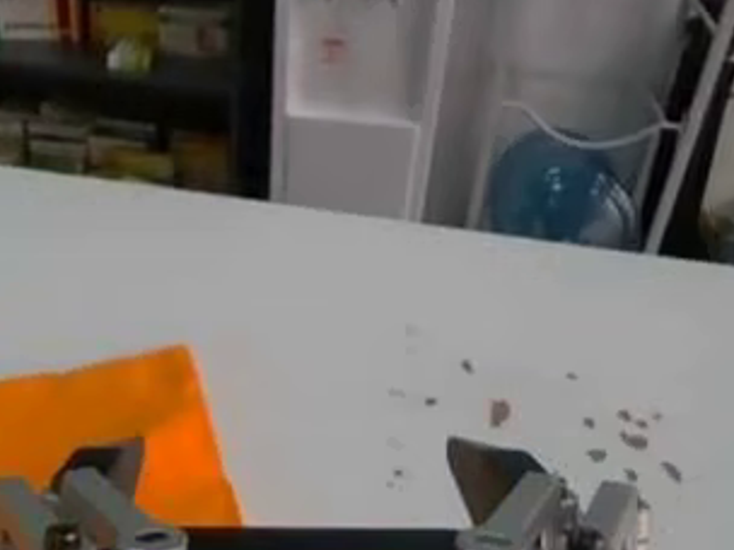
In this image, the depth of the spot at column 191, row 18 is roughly 5 feet.
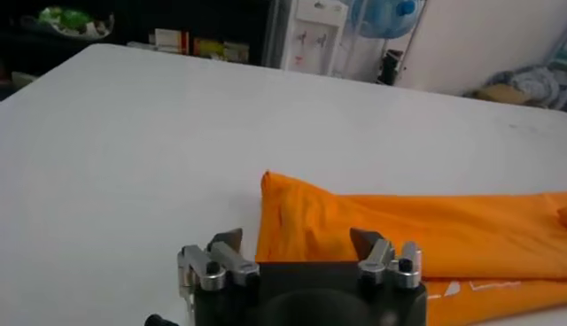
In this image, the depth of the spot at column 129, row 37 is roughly 5 feet.
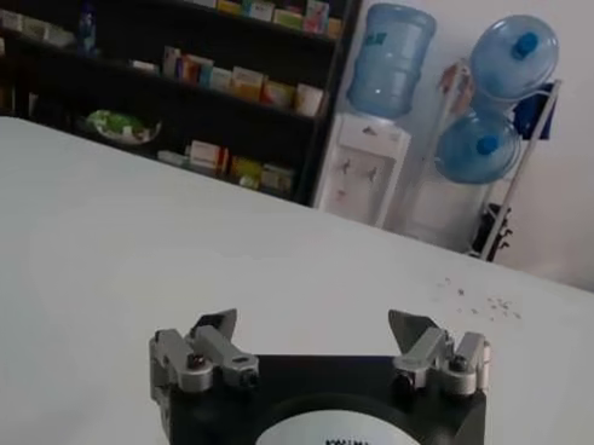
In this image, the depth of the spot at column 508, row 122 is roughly 5 feet.
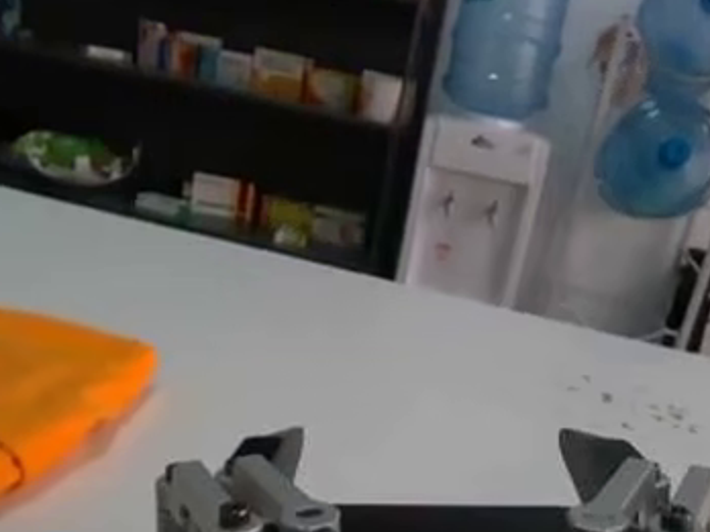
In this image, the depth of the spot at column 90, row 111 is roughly 7 feet.
